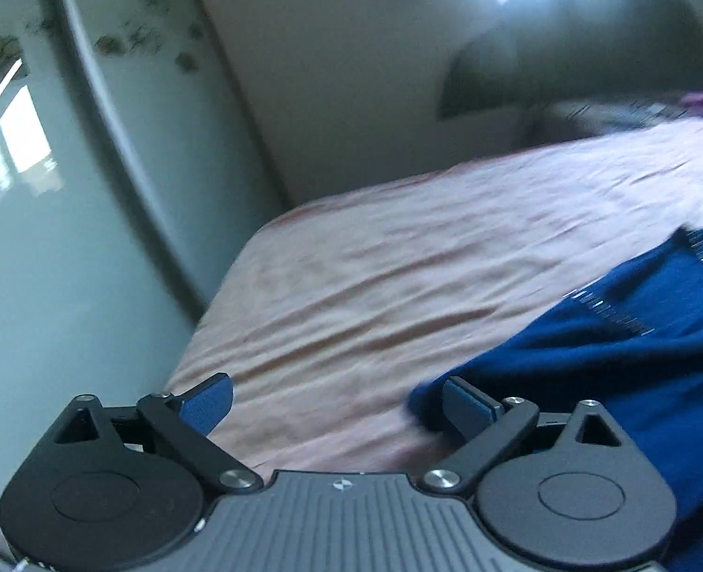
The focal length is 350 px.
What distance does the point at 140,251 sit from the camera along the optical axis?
665 mm

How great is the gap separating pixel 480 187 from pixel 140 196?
0.675m

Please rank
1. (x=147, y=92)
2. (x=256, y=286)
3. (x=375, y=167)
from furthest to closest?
(x=375, y=167)
(x=147, y=92)
(x=256, y=286)

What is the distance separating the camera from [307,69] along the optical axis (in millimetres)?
1174

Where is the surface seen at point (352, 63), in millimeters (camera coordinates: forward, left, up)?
(1154, -11, 869)

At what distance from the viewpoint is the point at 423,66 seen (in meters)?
1.137

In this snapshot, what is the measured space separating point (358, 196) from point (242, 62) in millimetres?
1040

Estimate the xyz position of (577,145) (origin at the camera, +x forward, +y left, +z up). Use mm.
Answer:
(529, -441, 276)

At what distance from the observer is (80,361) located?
0.454 m

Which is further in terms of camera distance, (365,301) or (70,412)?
(365,301)

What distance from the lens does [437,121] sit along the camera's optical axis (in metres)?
1.253

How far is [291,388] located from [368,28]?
1.352 meters

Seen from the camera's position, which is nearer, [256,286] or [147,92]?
[256,286]

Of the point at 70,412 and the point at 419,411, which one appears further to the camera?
the point at 419,411

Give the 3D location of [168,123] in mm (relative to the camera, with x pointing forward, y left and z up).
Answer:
(791, 505, 458)

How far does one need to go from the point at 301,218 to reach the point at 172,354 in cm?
42.9

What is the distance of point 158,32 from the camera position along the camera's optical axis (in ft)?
2.444

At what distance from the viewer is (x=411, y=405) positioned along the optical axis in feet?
0.674

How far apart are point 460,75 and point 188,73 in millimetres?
1005

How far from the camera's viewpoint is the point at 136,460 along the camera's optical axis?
0.058 m

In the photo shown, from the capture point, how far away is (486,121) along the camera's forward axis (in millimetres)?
1224

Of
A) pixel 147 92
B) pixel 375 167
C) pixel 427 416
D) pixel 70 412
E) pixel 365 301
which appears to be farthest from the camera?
pixel 375 167

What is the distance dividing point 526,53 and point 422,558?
5.149 feet
